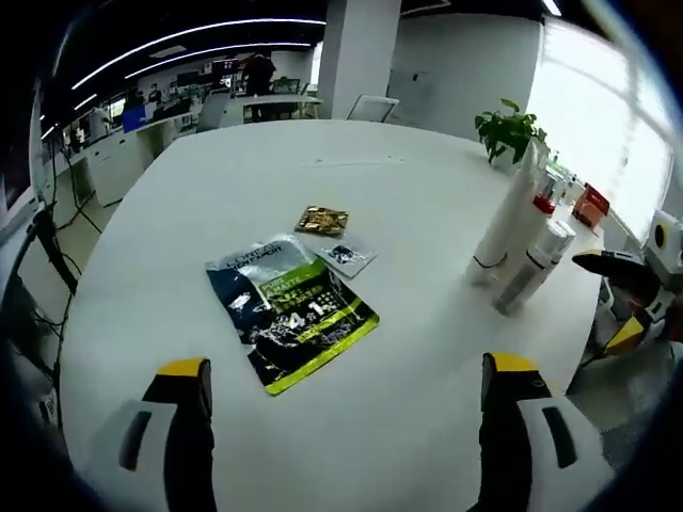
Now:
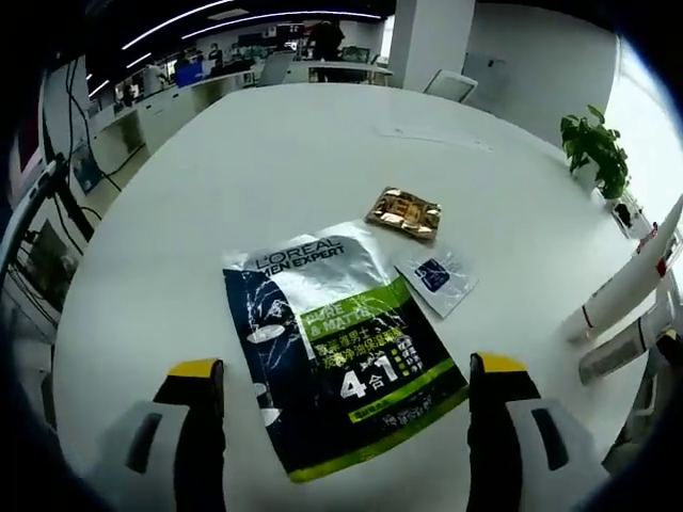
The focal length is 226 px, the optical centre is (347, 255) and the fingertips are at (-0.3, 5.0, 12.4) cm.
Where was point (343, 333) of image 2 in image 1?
[286, 292]
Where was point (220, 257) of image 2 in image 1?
[201, 265]
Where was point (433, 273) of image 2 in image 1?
[341, 253]
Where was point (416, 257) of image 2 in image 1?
[329, 246]
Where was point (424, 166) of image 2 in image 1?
[338, 186]
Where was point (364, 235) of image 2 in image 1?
[294, 238]
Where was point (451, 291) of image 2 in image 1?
[356, 262]
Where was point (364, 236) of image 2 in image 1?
[294, 239]
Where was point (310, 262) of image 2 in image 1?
[260, 258]
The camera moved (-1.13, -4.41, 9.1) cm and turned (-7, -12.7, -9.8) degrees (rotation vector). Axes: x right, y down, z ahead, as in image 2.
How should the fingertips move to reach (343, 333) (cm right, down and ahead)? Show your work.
Match in image 1: (286, 292)
Lens distortion: small
With the camera's turn undone = (286, 292) rotated by (7, 12.7, 9.8) degrees = (335, 257)
Shift in y = 257 − 333 = -76 px
Pixels from centre = 257 − 255 = 2 px
Depth = (focal length × move down − pixels from centre × move ahead) ÷ shift = (226 × (-4.41) − 2 × 9.1) ÷ (-76) = (-996.66 − 18.2) ÷ (-76) = -1014.86 ÷ (-76) = 13.4 cm
Right of the camera ≈ -0.2 cm
Down from the camera ≈ 4.8 cm
Offset = (right, down, depth) − fingertips = (-0.2, 4.8, 13.4) − (-0.3, 5.0, 12.4) = (0.1, -0.2, 1.0) cm
Between the fingers? maybe
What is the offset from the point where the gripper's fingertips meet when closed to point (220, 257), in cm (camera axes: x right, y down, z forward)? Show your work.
Match in image 1: (201, 265)
Lens distortion: too large to triangulate
Depth by eye ≈ 16.1 cm
Right of the camera ≈ -10.2 cm
Down from the camera ≈ 0.2 cm
Offset = (right, down, depth) − fingertips = (-10.2, 0.2, 16.1) − (-0.3, 5.0, 12.4) = (-9.9, -4.8, 3.7) cm
Between the fingers? no
